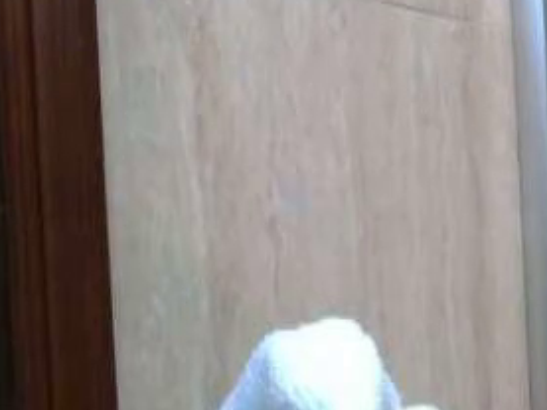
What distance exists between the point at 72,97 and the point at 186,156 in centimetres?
9.9

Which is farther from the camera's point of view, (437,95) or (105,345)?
(437,95)

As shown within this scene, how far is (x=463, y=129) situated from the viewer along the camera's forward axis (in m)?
0.70

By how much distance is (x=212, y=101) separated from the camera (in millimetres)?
543

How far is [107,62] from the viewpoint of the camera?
0.50 metres

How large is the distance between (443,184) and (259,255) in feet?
0.76

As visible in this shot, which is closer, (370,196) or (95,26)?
(95,26)

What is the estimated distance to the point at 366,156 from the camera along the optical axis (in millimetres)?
623

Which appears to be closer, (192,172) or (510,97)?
(192,172)

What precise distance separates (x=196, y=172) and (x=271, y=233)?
0.08 metres

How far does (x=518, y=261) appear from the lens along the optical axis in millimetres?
732

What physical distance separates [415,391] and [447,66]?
0.26m

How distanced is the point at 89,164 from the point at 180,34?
0.12 m

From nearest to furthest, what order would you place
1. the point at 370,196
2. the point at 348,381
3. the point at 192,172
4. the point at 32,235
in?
the point at 348,381 → the point at 32,235 → the point at 192,172 → the point at 370,196

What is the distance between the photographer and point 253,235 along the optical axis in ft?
1.82

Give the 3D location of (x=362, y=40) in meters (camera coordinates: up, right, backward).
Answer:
(0.120, 0.087, -0.629)

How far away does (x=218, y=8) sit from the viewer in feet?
1.81

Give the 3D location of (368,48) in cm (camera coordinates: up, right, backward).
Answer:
(11.5, 9.3, -63.3)

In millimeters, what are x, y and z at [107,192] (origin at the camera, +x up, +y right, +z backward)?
(7, -123, -495)

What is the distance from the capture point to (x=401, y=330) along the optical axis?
2.086 feet

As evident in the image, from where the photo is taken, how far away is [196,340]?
1.715 ft

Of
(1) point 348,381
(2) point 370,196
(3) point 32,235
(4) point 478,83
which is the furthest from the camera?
(4) point 478,83

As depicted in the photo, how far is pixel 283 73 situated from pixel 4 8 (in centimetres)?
22.8
